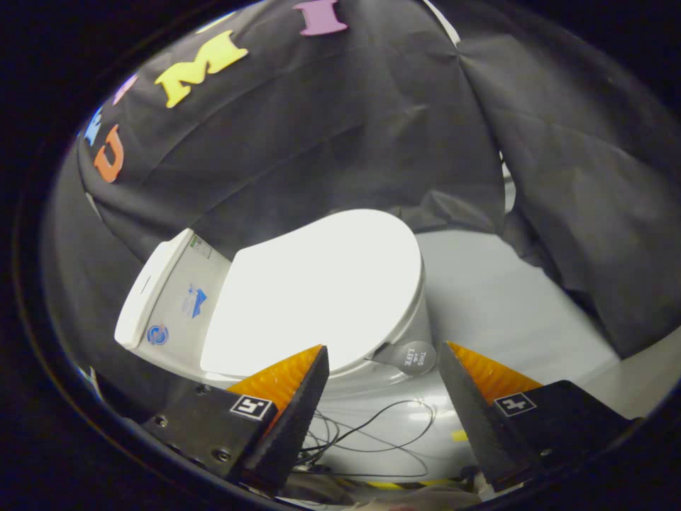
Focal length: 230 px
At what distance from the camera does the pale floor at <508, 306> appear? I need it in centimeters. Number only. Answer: 49.9
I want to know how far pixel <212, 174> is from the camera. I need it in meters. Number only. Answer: 0.863
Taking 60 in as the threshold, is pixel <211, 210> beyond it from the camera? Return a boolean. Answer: false
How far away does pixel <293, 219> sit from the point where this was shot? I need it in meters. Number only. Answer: 1.117
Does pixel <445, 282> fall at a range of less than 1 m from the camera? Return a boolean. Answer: true
